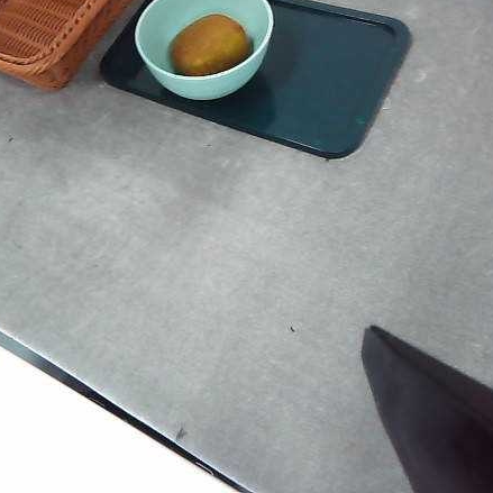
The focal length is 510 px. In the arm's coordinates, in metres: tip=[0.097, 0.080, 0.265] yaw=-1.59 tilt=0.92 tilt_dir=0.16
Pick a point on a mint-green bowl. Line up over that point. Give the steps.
Mint-green bowl: at (190, 5)
Spot straight below the gripper: (260, 454)
Error right in the picture ≈ -0.031 m
Error up in the picture ≈ 0.383 m
Picture right, in the arm's axes = (cos(yaw), sin(yaw)) = (cos(-1.59), sin(-1.59)) = (-0.019, -1.000)
Picture up, in the arm's axes = (-sin(yaw), cos(yaw)) = (1.000, -0.019)
Move = error right × picture right + error up × picture up = -0.031 × (-0.019, -1.000) + 0.383 × (1.000, -0.019) = (0.384, 0.024) m
New position = tip + move = (0.097, 0.080) + (0.384, 0.024) = (0.481, 0.104) m
Length of the move = √(0.384² + 0.024²) = 0.385 m
Lined up to begin with (within 0.02 m)? 0.385 ≥ 0.02, so no
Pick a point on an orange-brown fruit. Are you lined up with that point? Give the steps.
Orange-brown fruit: at (210, 44)
Spot straight below the gripper: (260, 454)
Error right in the picture ≈ -0.013 m
Error up in the picture ≈ 0.324 m
Picture right, in the arm's axes = (cos(yaw), sin(yaw)) = (cos(-1.59), sin(-1.59)) = (-0.019, -1.000)
Picture up, in the arm's axes = (-sin(yaw), cos(yaw)) = (1.000, -0.019)
Move = error right × picture right + error up × picture up = -0.013 × (-0.019, -1.000) + 0.324 × (1.000, -0.019) = (0.324, 0.007) m
New position = tip + move = (0.097, 0.080) + (0.324, 0.007) = (0.421, 0.087) m
Length of the move = √(0.324² + 0.007²) = 0.324 m
Lined up (within 0.02 m)? 0.324 ≥ 0.02, so no
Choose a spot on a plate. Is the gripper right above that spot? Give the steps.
Plate: at (330, 79)
Spot straight below the gripper: (260, 454)
Error right in the picture ≈ 0.088 m
Error up in the picture ≈ 0.309 m
Picture right, in the arm's axes = (cos(yaw), sin(yaw)) = (cos(-1.59), sin(-1.59)) = (-0.019, -1.000)
Picture up, in the arm's axes = (-sin(yaw), cos(yaw)) = (1.000, -0.019)
Move = error right × picture right + error up × picture up = 0.088 × (-0.019, -1.000) + 0.309 × (1.000, -0.019) = (0.307, -0.094) m
New position = tip + move = (0.097, 0.080) + (0.307, -0.094) = (0.404, -0.014) m
Length of the move = √(0.307² + (-0.094)²) = 0.321 m
Lined up (within 0.02 m)? 0.321 ≥ 0.02, so no
